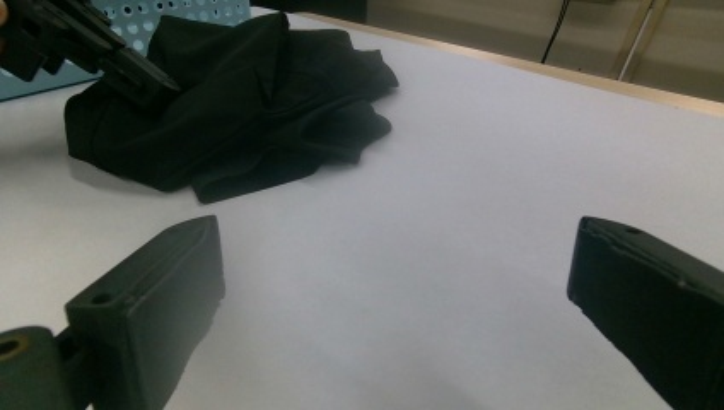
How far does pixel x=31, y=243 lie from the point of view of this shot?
18.3 centimeters

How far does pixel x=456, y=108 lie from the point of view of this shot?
30.7 centimeters

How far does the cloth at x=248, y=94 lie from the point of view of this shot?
22.6 centimeters

